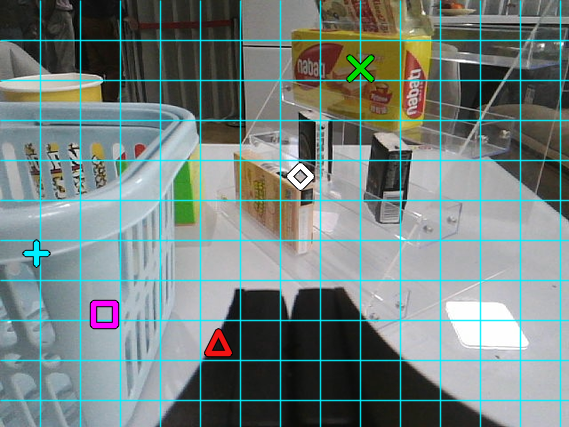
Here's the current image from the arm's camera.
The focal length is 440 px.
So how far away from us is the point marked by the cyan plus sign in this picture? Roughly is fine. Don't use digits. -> One hundred eighty-three millimetres.
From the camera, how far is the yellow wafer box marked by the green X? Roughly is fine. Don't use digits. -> Four hundred seventy-two millimetres.
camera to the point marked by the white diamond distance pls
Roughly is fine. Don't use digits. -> Five hundred thirty-four millimetres.
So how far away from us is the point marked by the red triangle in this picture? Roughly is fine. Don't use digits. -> Ninety-one millimetres.
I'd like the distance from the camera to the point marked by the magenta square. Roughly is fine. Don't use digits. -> Two hundred thirty-nine millimetres.
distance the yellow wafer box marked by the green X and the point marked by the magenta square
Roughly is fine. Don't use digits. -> Three hundred fifty-nine millimetres.
